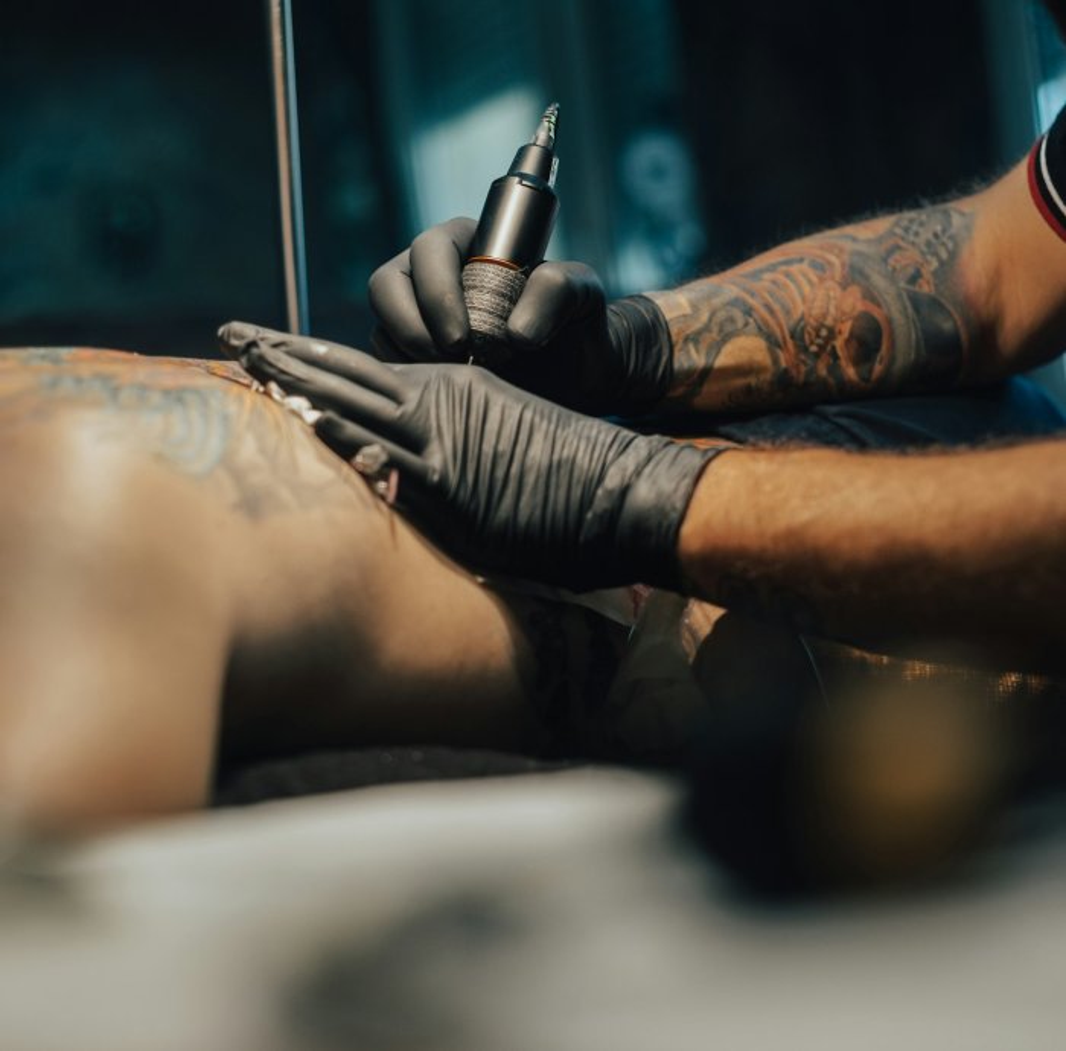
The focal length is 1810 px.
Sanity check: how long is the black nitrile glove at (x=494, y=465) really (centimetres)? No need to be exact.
21

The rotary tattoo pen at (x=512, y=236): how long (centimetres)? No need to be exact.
13

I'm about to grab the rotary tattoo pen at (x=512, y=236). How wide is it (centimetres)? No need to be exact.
4

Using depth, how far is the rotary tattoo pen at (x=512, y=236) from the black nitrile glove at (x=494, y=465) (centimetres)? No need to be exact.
18

